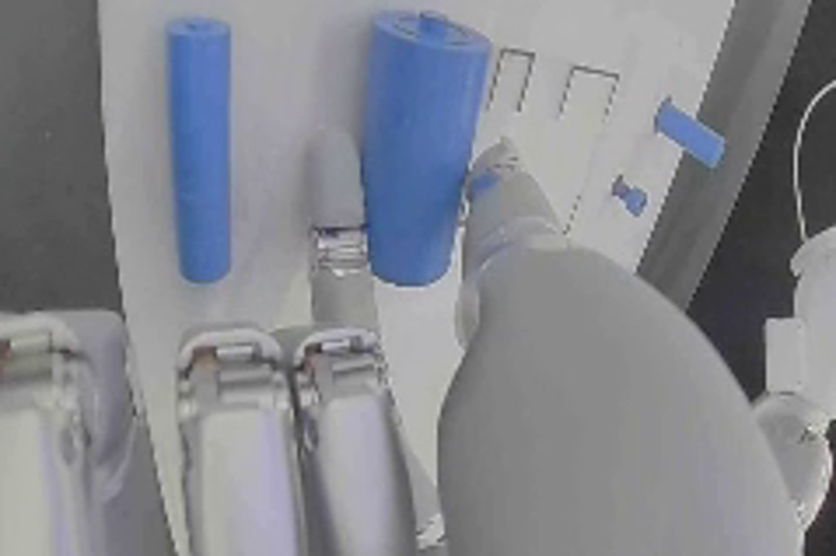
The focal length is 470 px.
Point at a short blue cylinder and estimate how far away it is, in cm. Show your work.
Location: (421, 145)
Edges: (362, 141), (469, 159)
Span in pixels = √((469 - 362)² + (159 - 141)²) = 109 px
Real span ≈ 2.9 cm
Depth = focal length · real span / span in pixels = 470 · 2.9 / 109 = 12.5 cm
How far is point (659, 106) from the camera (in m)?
0.275
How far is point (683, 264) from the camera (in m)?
0.556
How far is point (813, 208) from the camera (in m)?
0.689
